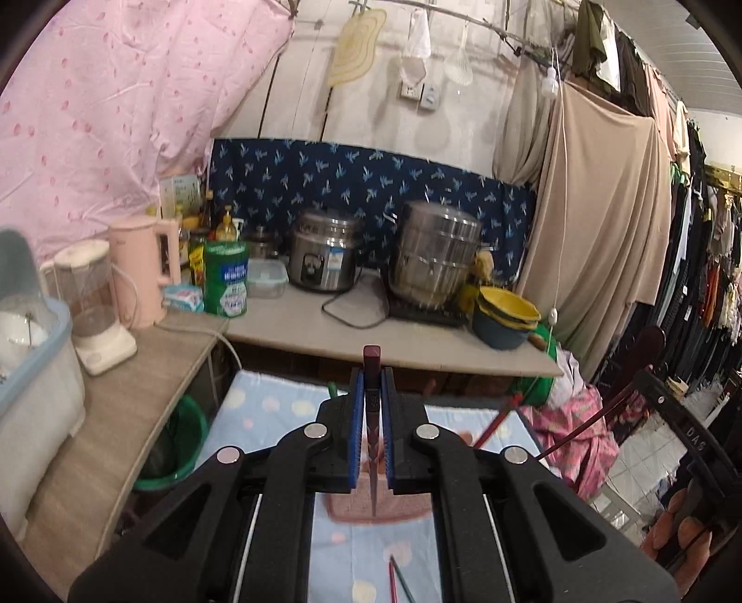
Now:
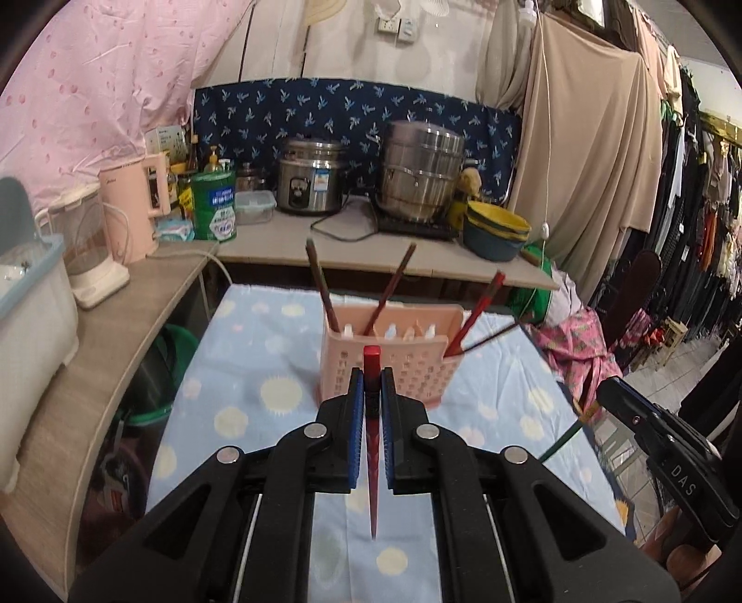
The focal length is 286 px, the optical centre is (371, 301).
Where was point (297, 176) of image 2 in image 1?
[310, 252]
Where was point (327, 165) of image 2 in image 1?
[342, 244]
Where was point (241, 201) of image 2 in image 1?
[253, 272]
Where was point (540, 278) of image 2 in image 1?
[545, 365]
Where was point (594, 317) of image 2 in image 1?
[595, 395]
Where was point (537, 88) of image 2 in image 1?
[554, 164]
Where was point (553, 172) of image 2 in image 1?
[563, 251]
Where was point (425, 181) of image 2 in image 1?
[438, 269]
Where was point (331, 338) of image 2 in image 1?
hidden
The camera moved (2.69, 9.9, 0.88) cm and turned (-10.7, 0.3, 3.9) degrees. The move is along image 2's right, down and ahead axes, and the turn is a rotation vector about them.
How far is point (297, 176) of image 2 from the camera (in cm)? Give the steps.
Match in image 1: (310, 252)
Lens distortion: too large to triangulate
Depth ~ 84.0 cm
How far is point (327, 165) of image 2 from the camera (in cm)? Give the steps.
Match in image 1: (342, 244)
Lens distortion: too large to triangulate
Depth ~ 85.2 cm
